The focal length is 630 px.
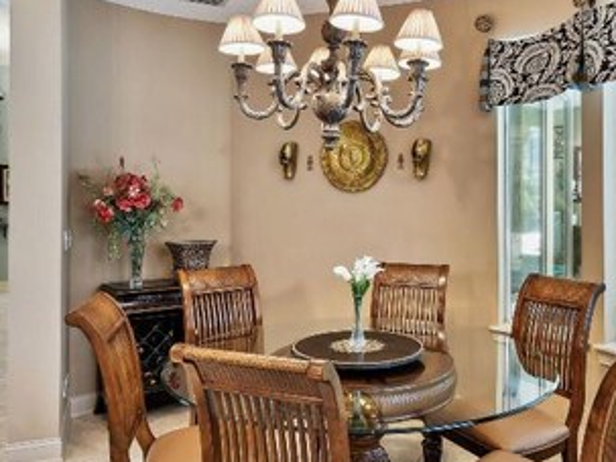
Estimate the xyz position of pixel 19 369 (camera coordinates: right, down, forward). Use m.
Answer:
(-1.50, 0.72, 3.59)

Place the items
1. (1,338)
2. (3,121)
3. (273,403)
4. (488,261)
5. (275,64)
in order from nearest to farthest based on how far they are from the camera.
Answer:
(273,403) < (275,64) < (488,261) < (1,338) < (3,121)

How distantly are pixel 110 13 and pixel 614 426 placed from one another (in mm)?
4005

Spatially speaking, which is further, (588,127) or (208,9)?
(208,9)

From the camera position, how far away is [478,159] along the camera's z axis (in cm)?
395

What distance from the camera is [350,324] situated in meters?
3.33

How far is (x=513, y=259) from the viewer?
12.9 feet

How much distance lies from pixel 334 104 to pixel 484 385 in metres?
1.24

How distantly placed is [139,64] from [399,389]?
3.29 m

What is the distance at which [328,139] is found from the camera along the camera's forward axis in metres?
2.71

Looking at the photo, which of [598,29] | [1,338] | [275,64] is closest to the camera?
[275,64]

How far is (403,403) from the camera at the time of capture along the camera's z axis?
78.9 inches

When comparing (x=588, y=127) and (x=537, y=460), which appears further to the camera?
(x=588, y=127)

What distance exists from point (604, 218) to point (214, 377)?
2484 mm

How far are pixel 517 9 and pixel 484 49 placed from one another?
31 cm

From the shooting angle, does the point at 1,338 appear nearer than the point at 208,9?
No

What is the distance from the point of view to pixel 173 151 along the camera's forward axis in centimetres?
462

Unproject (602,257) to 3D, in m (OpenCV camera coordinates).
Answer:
(1.62, 0.15, 3.28)

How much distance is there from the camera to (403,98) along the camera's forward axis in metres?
4.29

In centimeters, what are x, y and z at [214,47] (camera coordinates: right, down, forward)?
(-67, -135, 470)

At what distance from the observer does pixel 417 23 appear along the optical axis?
2446 millimetres

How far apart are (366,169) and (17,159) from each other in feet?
6.87

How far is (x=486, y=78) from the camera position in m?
3.77
